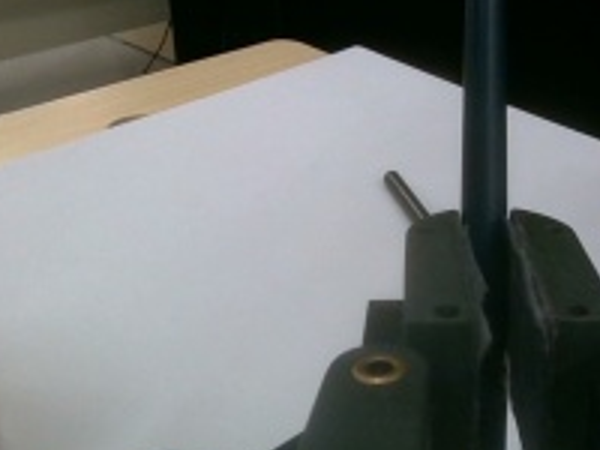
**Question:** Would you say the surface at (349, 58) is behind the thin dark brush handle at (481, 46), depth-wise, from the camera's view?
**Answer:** Yes.

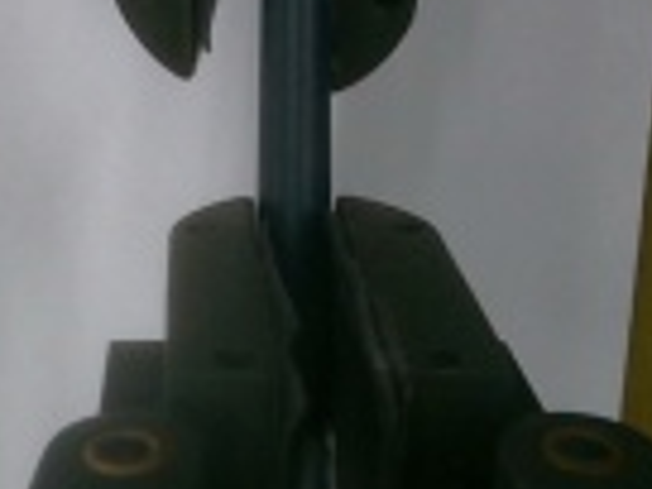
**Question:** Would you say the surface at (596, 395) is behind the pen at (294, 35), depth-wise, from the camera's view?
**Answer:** Yes.

